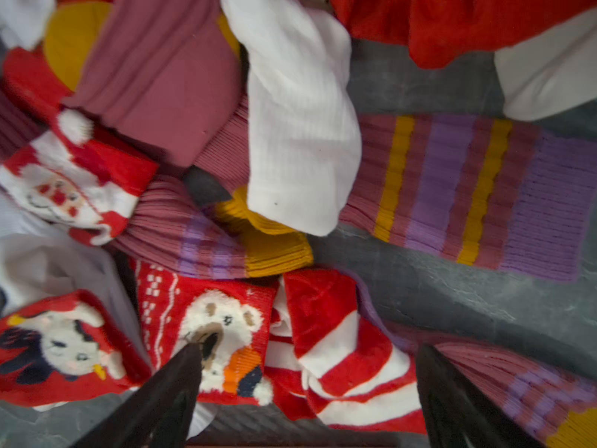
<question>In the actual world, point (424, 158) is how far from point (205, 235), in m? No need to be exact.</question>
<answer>Approximately 0.14 m</answer>
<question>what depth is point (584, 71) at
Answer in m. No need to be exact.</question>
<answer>Approximately 0.09 m</answer>
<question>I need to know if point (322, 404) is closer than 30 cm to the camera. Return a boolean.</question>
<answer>True</answer>
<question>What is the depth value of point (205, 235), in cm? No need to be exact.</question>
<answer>Approximately 15 cm</answer>
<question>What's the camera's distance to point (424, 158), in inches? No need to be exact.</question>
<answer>Approximately 6 in</answer>
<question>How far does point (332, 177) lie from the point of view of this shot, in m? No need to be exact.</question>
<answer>Approximately 0.12 m</answer>
